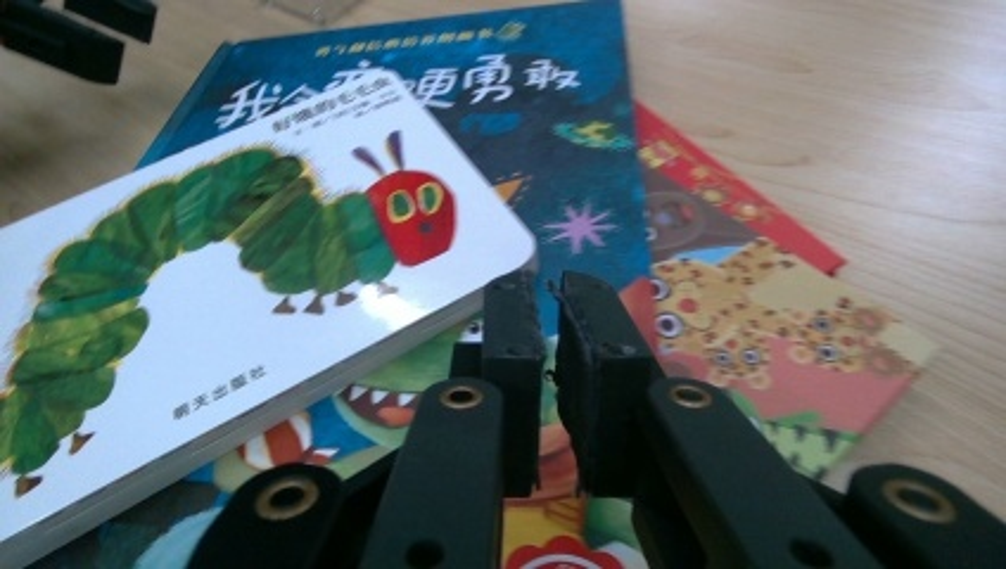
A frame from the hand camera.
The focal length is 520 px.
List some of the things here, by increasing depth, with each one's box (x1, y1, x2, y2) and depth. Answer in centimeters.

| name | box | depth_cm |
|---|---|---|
| colorful animal picture book | [624, 114, 935, 477] | 14.1 |
| white caterpillar book | [0, 71, 534, 567] | 16.1 |
| red book | [636, 102, 845, 275] | 20.9 |
| dark blue book | [62, 2, 650, 567] | 21.0 |

